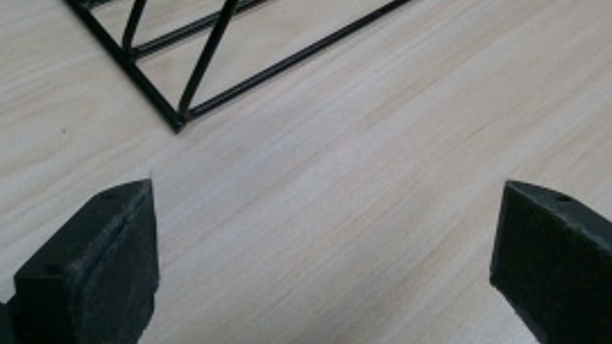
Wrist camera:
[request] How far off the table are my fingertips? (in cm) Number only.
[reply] 3.7
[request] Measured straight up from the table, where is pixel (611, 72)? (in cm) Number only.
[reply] 0.0
